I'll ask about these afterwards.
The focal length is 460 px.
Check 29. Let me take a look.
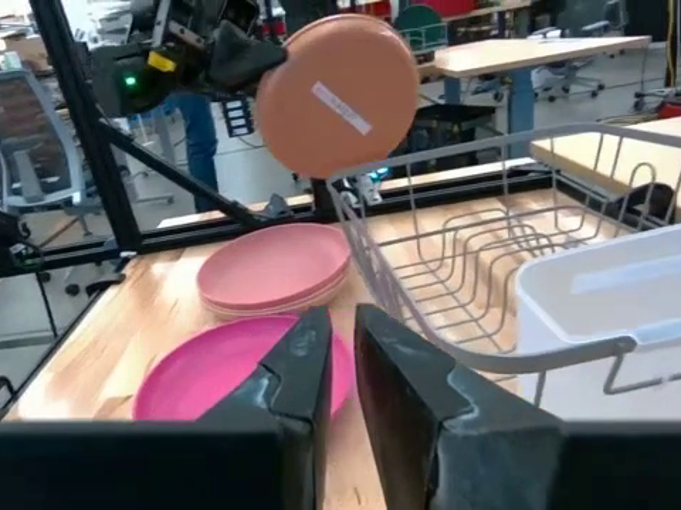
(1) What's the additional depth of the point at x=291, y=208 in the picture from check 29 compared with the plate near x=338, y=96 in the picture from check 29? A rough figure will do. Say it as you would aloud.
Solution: thirty-four centimetres
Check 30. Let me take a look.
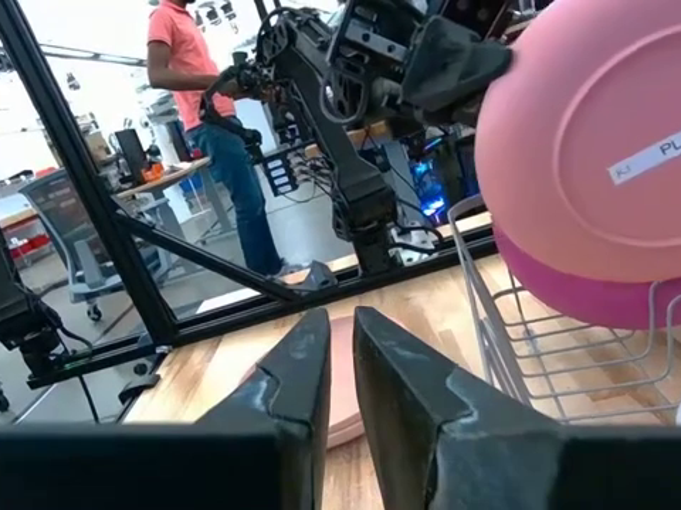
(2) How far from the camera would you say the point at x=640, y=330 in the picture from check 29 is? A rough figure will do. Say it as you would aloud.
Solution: twenty-one centimetres
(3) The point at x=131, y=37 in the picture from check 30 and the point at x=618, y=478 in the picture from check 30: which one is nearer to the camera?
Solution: the point at x=618, y=478 in the picture from check 30
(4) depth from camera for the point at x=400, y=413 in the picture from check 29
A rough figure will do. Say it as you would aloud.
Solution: eight centimetres
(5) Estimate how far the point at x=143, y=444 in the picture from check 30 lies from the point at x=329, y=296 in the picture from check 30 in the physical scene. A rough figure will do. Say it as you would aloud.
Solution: sixty-six centimetres
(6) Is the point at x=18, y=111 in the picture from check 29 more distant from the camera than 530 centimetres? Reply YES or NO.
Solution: NO
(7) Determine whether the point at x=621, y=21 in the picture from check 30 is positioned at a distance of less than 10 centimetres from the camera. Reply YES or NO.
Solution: NO
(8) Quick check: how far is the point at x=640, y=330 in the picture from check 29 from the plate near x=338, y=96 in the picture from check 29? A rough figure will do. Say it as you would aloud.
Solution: thirty-five centimetres
